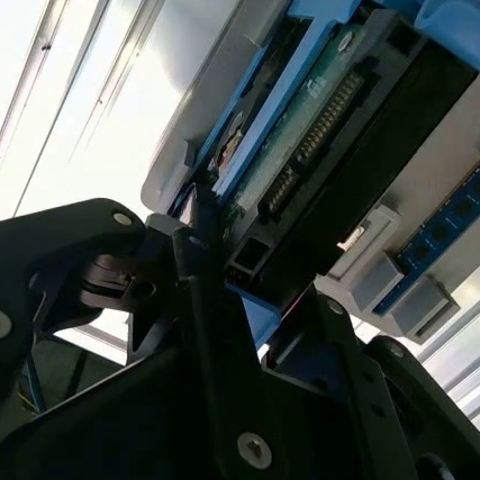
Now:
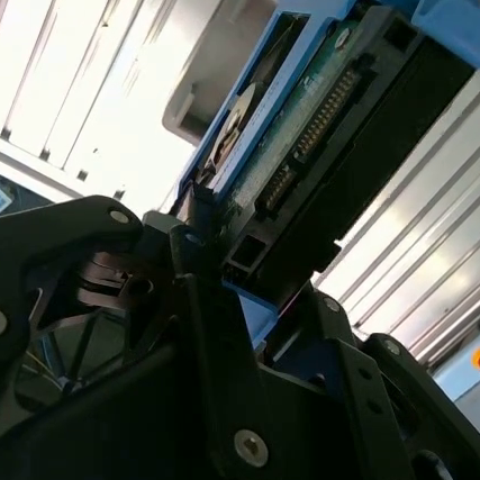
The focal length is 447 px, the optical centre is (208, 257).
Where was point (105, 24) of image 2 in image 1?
[46, 45]
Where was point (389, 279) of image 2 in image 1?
[469, 401]
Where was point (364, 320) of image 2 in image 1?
hidden
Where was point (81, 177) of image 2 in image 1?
hidden
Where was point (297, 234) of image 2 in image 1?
moved
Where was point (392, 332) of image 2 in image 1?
hidden
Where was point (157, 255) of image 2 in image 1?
moved
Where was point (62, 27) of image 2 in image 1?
out of view
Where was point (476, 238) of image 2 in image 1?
out of view
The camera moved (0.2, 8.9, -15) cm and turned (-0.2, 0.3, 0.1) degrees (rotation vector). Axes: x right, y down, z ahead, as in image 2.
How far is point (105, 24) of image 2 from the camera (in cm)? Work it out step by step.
Match in image 1: (46, 45)
Lens distortion: small
Corrected for the turn = (46, 45) rotated by (0.2, -0.3, -0.1) degrees = (43, 43)
Parallax in x = 43 - 105 = -62 px
Pixels from centre = 43 - 208 = -165 px
Depth = (focal length × move right - pixels from centre × move ahead) / parallax = (447 × 0.2 - (-165) × (-15)) / (-62) = (89.4 - 2475) / (-62) = -2385.6 / (-62) = 38.5 cm
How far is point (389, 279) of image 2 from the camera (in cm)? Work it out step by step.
Match in image 1: (469, 401)
Lens distortion: small
Corrected for the turn = (469, 401) rotated by (0.2, -0.3, -0.1) degrees = (466, 398)
Parallax in y = 398 - 279 = 119 px
Pixels from centre = 398 - 257 = 141 px
Depth = (focal length × move down - pixels from centre × move ahead) / parallax = (447 × 8.9 - 141 × (-15)) / 119 = (3978.3 - (-2115)) / 119 = 6093.3 / 119 = 51.2 cm
